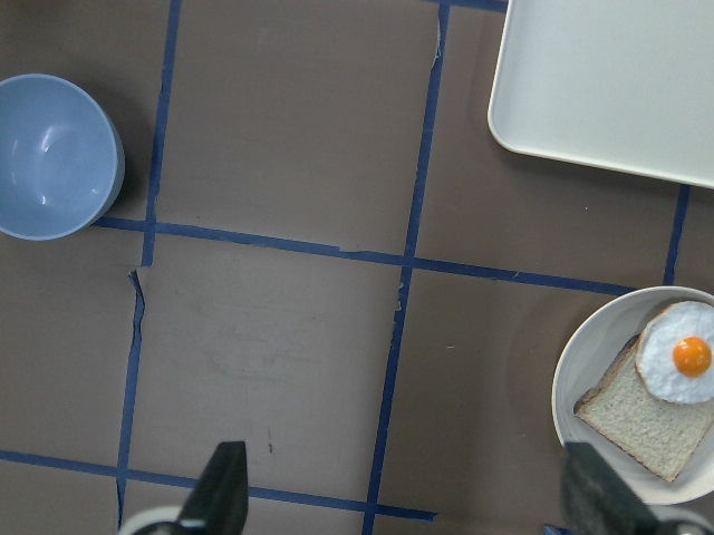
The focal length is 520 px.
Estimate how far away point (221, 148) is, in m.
0.474
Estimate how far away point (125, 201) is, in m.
0.478
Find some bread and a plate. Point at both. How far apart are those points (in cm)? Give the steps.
Bread: at (661, 431), depth ≈ 46.8 cm
Plate: at (591, 350), depth ≈ 47.3 cm
Difference in the image plane ≈ 9.5 cm
Depth difference = 47.3 − 46.8 = 0.5 cm
Distance = √(difference in the image plane² + depth difference²) = √(9.5² + 0.5²) = 9.5 cm
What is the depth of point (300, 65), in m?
0.469
